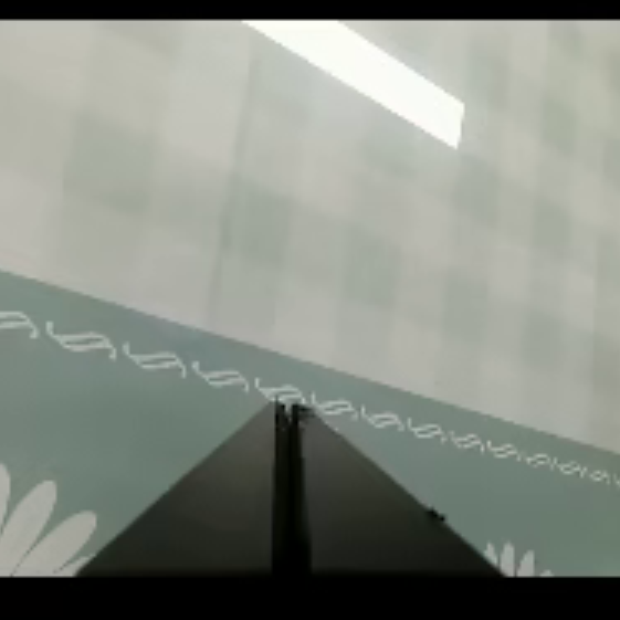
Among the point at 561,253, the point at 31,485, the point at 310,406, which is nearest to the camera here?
the point at 31,485

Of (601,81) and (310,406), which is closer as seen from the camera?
(310,406)

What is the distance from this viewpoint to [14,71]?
0.322 metres

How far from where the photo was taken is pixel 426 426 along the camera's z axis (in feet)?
1.476

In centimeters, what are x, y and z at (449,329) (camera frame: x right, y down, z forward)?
(8.2, 1.2, 47.0)

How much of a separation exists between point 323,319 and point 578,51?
0.332 m

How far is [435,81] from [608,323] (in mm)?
223

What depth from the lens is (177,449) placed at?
1.149 feet

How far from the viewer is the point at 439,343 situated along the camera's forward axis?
0.464 meters

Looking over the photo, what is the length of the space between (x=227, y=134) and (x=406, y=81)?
0.138 metres

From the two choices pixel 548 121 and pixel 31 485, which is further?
pixel 548 121

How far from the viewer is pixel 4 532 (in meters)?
0.300

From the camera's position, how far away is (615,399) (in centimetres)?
57.3

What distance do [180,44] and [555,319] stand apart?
308 mm

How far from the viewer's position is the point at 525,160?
0.536 metres

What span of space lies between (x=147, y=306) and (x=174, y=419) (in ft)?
0.167

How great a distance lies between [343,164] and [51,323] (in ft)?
0.608

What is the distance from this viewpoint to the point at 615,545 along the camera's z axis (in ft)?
1.812

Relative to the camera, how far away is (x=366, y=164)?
442mm

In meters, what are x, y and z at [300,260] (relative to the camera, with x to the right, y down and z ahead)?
(-0.005, -0.025, 0.406)

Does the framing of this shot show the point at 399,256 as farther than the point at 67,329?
Yes

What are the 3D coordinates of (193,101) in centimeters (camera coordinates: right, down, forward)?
(-5.5, -9.9, 37.5)

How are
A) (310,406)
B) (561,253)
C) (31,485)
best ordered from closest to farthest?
(31,485) → (310,406) → (561,253)
